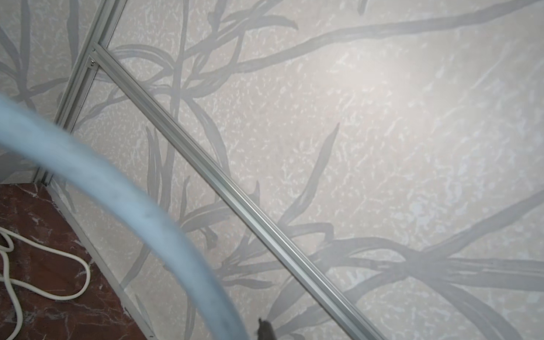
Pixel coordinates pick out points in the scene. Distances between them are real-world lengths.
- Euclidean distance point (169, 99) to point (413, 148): 47.9 cm
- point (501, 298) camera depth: 37.0 cm
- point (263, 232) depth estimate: 43.6 cm
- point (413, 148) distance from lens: 40.4 cm
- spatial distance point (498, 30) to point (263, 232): 42.1 cm
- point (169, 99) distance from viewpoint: 54.4 cm
